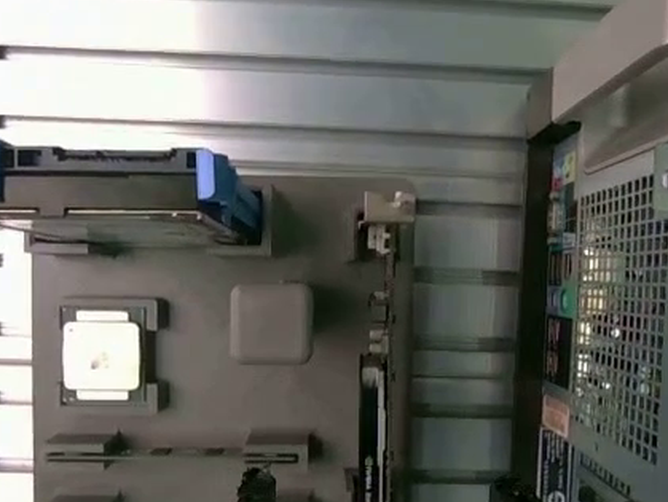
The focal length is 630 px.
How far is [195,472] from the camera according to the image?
0.35 metres

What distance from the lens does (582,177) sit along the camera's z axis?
311 millimetres

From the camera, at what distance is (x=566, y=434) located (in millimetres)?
309

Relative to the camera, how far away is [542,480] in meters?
0.34

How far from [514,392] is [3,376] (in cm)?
29.8

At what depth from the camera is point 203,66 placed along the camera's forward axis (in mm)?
376

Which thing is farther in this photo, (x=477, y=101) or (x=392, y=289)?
(x=477, y=101)

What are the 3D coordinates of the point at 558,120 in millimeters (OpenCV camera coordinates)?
(111, -64, 312)

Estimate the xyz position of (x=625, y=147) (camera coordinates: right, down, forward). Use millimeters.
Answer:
(126, -45, 269)

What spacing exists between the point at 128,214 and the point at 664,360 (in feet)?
0.65

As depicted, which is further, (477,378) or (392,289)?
(477,378)

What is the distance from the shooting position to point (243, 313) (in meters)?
0.22

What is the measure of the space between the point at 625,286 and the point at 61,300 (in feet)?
0.97

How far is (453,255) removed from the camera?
0.37 m

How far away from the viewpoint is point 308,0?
1.239 feet

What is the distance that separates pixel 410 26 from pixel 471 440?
247 mm

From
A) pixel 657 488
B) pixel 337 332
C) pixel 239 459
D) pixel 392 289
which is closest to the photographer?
pixel 657 488

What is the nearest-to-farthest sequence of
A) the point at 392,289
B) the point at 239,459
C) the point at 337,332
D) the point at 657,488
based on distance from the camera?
the point at 657,488 < the point at 392,289 < the point at 239,459 < the point at 337,332

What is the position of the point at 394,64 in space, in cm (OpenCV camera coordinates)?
(3.6, -10.9, 37.5)

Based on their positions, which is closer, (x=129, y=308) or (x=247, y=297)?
(x=247, y=297)

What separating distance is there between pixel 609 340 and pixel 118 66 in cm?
30.6

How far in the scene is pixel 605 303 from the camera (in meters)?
0.28

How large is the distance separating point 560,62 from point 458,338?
159 millimetres
